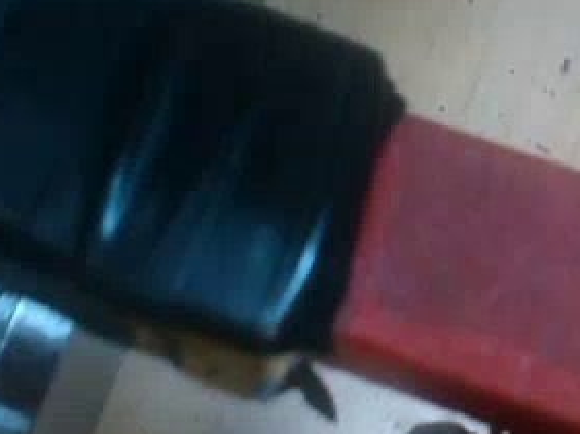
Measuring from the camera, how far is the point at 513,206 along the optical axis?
0.337 feet

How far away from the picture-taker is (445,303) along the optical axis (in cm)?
10.0

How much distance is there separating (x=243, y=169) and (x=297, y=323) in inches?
0.52

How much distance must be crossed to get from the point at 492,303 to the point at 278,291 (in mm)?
17

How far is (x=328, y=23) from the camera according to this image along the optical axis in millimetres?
305

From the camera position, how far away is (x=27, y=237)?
0.334 ft

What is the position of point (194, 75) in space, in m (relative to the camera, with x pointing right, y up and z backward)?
(-0.008, 0.012, -0.104)

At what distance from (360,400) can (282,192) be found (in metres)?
0.185

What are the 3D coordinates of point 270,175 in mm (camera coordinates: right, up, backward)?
(-2, 3, -101)

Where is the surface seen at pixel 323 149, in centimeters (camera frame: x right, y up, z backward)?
(0.3, 0.6, -10.2)

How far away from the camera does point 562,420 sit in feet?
0.323

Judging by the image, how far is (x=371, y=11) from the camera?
0.305m

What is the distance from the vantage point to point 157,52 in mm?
105

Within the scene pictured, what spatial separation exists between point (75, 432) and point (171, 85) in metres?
0.165

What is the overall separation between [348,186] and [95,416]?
175 mm

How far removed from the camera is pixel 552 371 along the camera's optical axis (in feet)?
0.324

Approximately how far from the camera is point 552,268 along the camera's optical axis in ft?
0.332
